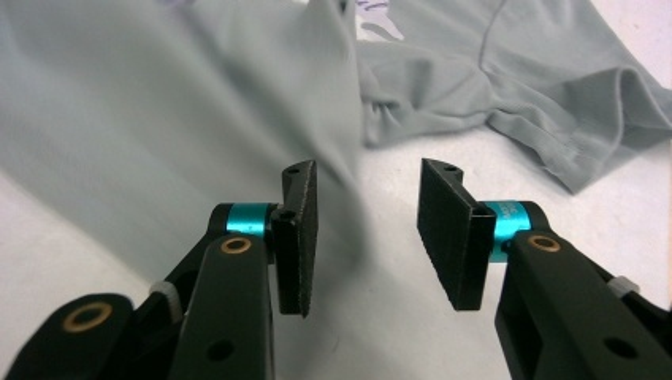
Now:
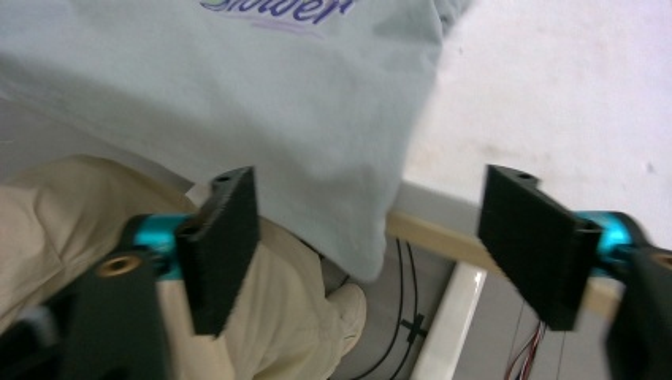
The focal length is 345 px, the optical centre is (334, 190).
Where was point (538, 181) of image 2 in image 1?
on the gripper
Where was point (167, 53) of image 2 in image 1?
out of view
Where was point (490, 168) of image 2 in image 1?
on the gripper
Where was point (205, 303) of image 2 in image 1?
on the gripper
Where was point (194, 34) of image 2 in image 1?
out of view
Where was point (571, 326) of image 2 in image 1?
on the gripper
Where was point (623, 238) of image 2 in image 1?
on the gripper
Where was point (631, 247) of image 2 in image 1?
on the gripper
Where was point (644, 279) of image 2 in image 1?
on the gripper
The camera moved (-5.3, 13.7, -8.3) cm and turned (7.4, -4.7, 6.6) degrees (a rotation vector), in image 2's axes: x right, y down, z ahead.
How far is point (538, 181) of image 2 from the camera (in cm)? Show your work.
In image 1: it moves with the camera, so can't triangulate
Depth by eye ≈ 9.1 cm
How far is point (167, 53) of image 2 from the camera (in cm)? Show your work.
In image 1: out of view, so can't triangulate
Depth by eye ≈ 19.8 cm
